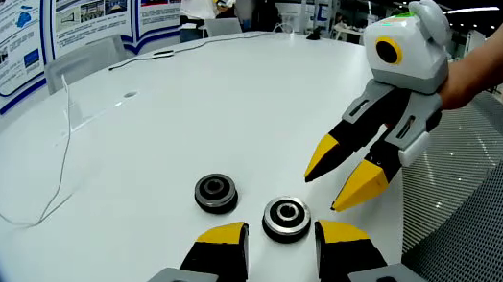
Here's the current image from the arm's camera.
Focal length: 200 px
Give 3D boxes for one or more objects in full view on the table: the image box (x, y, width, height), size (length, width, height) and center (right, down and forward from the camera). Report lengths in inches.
- black metal bearing: [262, 196, 48, 47]; [1.6, 1.6, 0.9]; [1.2, 2.9, 6.8] in
- black metal bearing: [195, 174, 43, 40]; [1.6, 1.5, 0.8]; [-1.4, 2.2, 7.9] in

